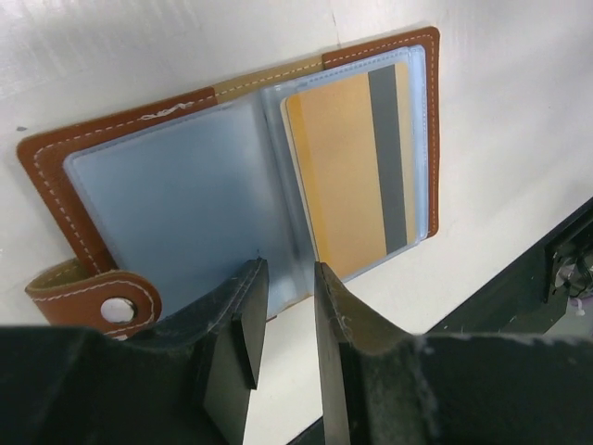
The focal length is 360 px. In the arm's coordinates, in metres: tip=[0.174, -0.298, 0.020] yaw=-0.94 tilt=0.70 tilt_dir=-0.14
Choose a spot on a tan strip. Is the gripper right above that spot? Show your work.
Tan strip: at (402, 74)
Where the gripper would land: (284, 260)
Error right in the image ≈ 0.052 m
Error up in the image ≈ 0.072 m
Image right, in the arm's axes = (cos(yaw), sin(yaw)) = (cos(-0.94), sin(-0.94)) = (0.590, -0.808)
Image up, in the arm's axes = (-sin(yaw), cos(yaw)) = (0.808, 0.590)
Move = error right × image right + error up × image up = 0.052 × (0.590, -0.808) + 0.072 × (0.808, 0.590) = (0.089, 0.000) m
Goal = tip + move = (0.174, -0.298) + (0.089, 0.000) = (0.263, -0.298) m
Distance to move = √(0.089² + 0.000²) = 0.089 m
Lined up (within 0.02 m)? 0.089 ≥ 0.02, so no
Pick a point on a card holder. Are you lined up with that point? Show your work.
Card holder: at (171, 190)
Where the gripper would land: (284, 260)
Error right in the image ≈ -0.042 m
Error up in the image ≈ 0.037 m
Image right, in the arm's axes = (cos(yaw), sin(yaw)) = (cos(-0.94), sin(-0.94)) = (0.590, -0.808)
Image up, in the arm's axes = (-sin(yaw), cos(yaw)) = (0.808, 0.590)
Move = error right × image right + error up × image up = -0.042 × (0.590, -0.808) + 0.037 × (0.808, 0.590) = (0.005, 0.056) m
Goal = tip + move = (0.174, -0.298) + (0.005, 0.056) = (0.179, -0.242) m
Distance to move = √(0.005² + 0.056²) = 0.056 m
Lined up (within 0.02 m)? 0.056 ≥ 0.02, so no
